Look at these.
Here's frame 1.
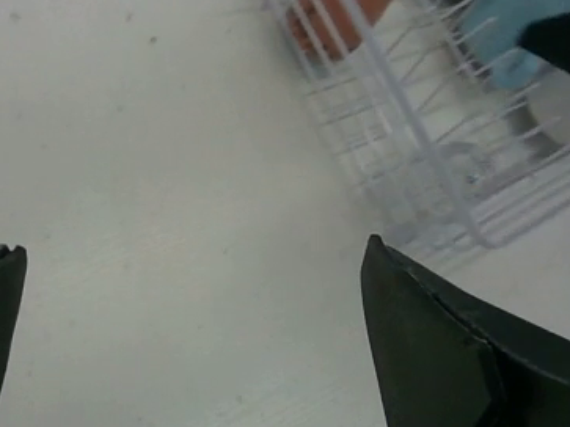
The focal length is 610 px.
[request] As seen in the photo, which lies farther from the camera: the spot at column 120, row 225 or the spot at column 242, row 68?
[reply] The spot at column 242, row 68
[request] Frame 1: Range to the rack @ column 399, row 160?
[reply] 56.1 centimetres
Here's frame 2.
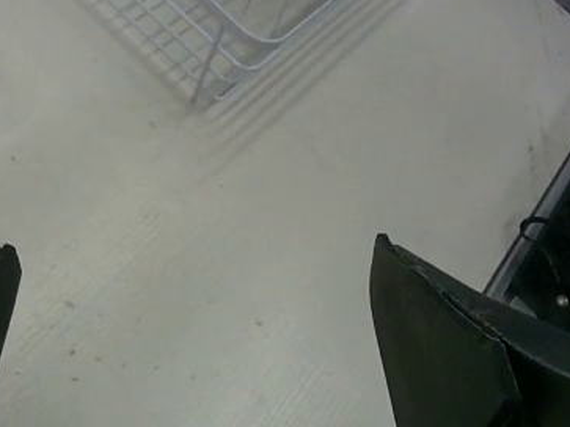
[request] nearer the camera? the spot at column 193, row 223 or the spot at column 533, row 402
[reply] The spot at column 533, row 402
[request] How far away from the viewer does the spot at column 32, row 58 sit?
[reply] 42.1 centimetres
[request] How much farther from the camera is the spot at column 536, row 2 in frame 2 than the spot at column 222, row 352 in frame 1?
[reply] 23.9 centimetres
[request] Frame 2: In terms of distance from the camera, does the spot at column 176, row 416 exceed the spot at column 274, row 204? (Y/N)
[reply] N
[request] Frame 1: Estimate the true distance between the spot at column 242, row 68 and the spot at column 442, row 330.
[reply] 43.4 centimetres
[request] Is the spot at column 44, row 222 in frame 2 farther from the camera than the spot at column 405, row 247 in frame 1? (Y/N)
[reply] N
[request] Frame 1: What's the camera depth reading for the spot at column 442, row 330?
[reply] 10.9 centimetres
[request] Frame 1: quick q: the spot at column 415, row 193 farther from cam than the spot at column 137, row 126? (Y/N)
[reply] Y
